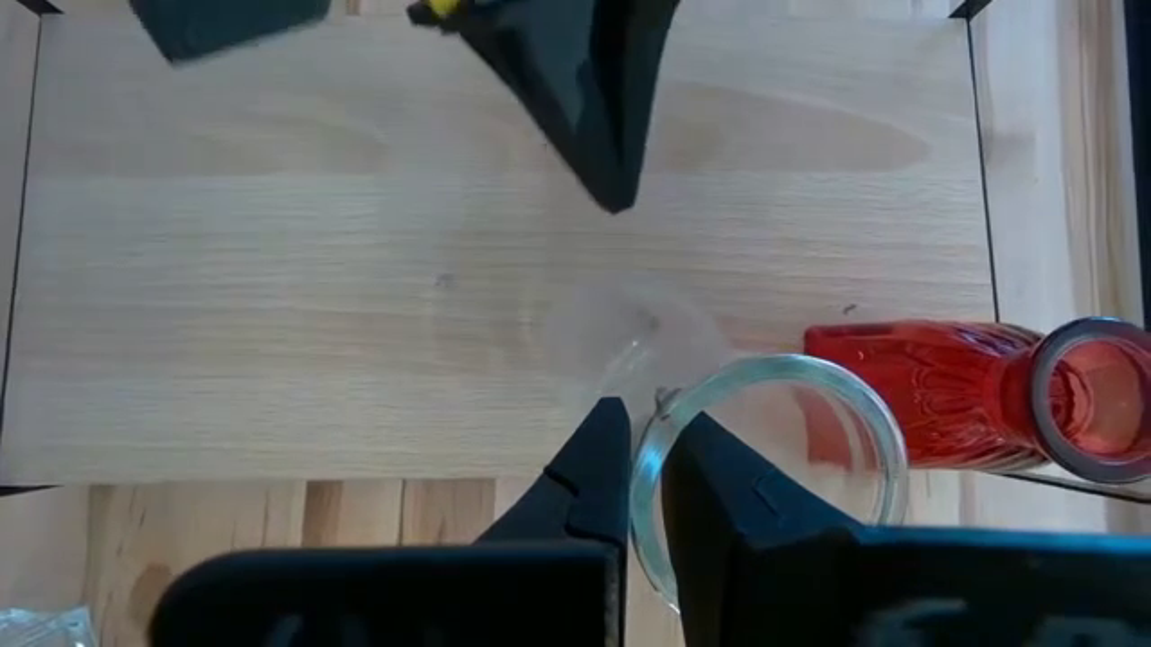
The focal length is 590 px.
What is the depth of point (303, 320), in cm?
23.6
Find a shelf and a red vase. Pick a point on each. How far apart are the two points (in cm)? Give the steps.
Shelf: at (326, 290), depth ≈ 23.8 cm
Red vase: at (963, 399), depth ≈ 16.3 cm
Difference across the image ≈ 21.4 cm
Depth difference = 23.8 − 16.3 = 7.5 cm
Total distance = √(difference across the image² + depth difference²) = √(21.4² + 7.5²) = 22.7 cm
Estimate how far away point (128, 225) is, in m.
0.238
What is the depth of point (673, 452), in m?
0.086
